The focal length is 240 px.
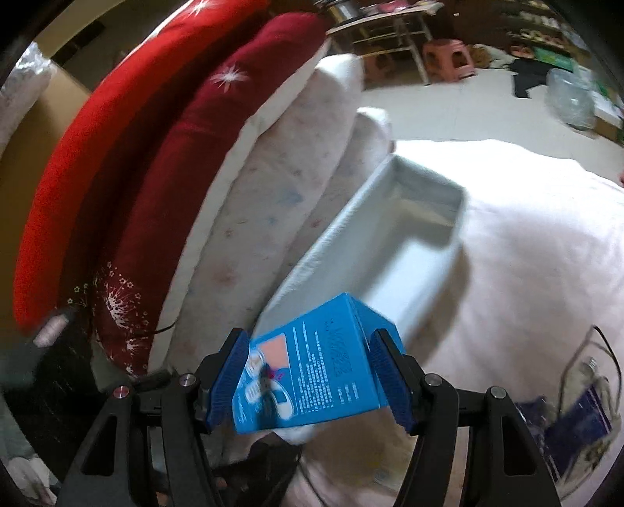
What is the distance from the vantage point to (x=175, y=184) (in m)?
0.20

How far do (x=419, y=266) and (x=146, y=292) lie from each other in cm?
31.5

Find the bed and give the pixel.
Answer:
(527, 242)

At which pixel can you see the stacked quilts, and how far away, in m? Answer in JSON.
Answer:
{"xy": [273, 187], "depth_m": 0.311}

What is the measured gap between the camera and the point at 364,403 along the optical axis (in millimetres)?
98

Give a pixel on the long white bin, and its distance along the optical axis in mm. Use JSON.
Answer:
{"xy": [410, 234], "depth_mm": 308}

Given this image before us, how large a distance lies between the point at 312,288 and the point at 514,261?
0.889ft

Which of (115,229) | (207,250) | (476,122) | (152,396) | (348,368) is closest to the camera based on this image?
(152,396)

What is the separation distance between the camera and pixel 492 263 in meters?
0.25

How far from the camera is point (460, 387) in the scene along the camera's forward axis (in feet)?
0.69

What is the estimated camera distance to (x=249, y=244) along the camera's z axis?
0.29 m

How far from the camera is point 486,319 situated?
22.9 centimetres

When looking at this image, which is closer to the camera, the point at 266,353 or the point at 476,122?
the point at 266,353

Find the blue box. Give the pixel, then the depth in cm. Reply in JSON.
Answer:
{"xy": [312, 363], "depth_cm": 12.4}

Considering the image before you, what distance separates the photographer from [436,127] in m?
1.01

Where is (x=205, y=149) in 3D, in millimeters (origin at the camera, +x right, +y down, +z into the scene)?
(-106, -121, 213)

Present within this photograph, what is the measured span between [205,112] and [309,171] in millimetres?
183

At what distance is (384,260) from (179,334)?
10.72 inches

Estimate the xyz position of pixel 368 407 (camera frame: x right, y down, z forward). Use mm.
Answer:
(28, 65, 96)

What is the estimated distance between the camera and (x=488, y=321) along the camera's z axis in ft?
0.74
